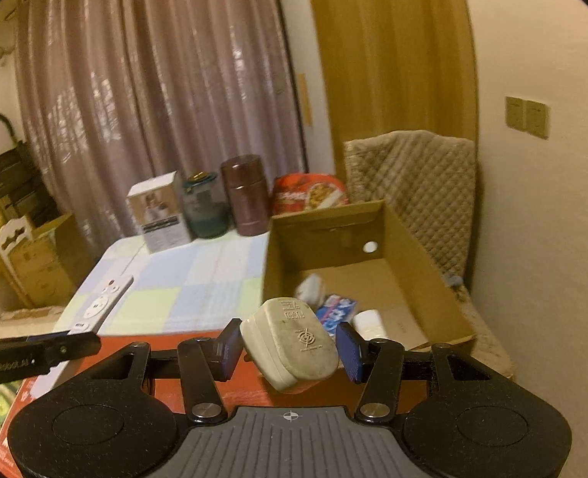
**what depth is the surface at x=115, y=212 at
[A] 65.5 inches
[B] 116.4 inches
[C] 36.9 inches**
[A] 65.5 inches

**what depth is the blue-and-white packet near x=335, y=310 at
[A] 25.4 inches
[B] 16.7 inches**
[B] 16.7 inches

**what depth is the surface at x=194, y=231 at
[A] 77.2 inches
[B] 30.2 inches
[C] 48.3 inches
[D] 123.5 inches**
[B] 30.2 inches

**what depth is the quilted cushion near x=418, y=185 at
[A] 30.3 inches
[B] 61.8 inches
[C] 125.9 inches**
[A] 30.3 inches

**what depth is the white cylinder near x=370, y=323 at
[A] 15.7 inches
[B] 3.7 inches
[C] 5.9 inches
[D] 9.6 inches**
[A] 15.7 inches

